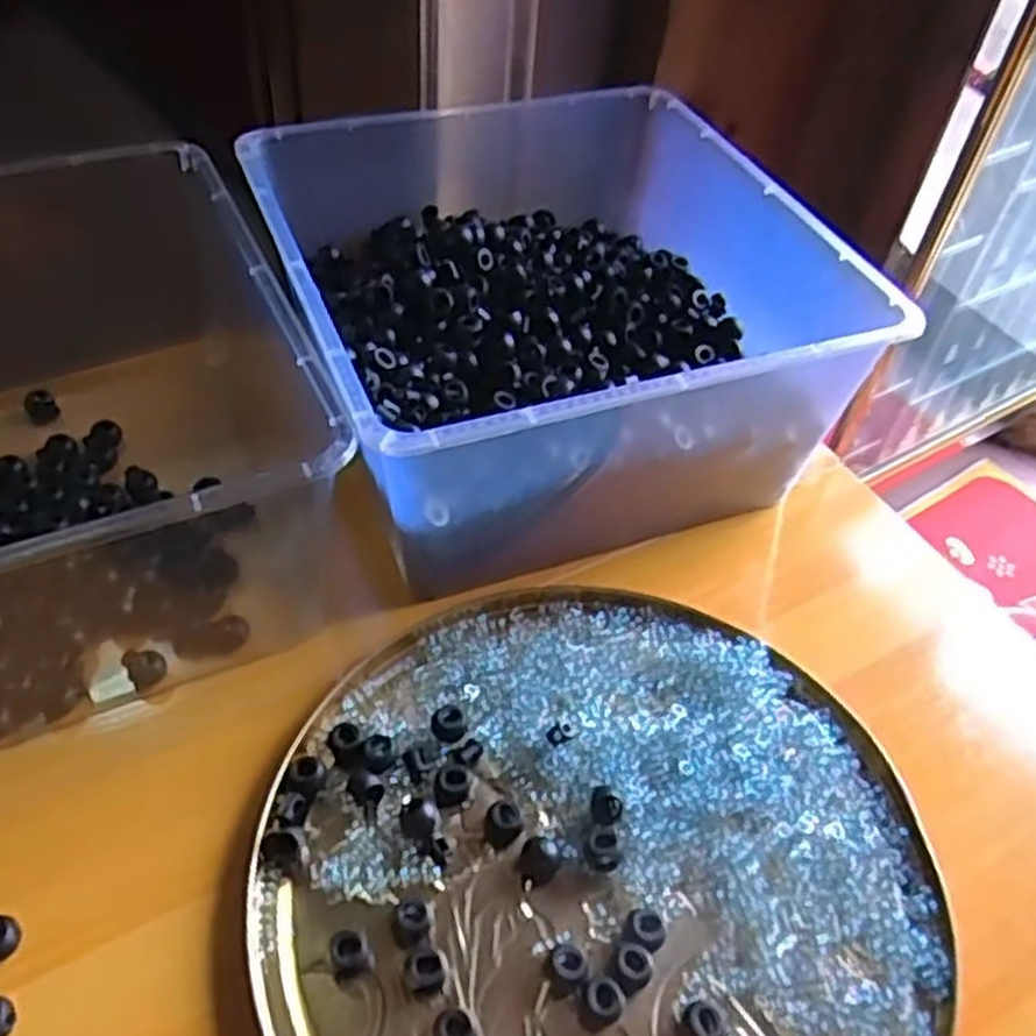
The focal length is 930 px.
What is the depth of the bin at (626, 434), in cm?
57.9
